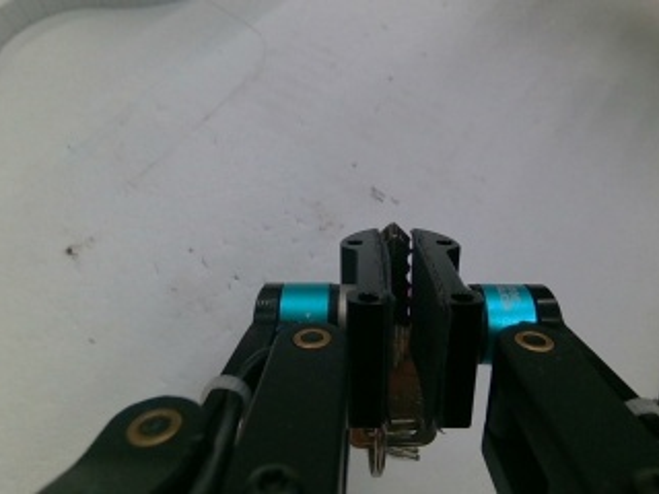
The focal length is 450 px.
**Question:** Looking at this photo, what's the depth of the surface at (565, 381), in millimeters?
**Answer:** The surface at (565, 381) sits about 62 mm away.

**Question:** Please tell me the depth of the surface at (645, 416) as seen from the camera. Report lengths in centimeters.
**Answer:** About 6.1 cm.

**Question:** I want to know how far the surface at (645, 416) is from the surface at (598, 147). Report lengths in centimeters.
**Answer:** Around 24.6 cm, point to point.

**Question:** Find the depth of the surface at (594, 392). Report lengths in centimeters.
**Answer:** Estimated at 6.0 cm.

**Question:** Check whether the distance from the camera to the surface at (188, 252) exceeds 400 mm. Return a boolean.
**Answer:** false

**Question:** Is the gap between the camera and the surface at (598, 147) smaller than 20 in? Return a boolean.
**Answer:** true

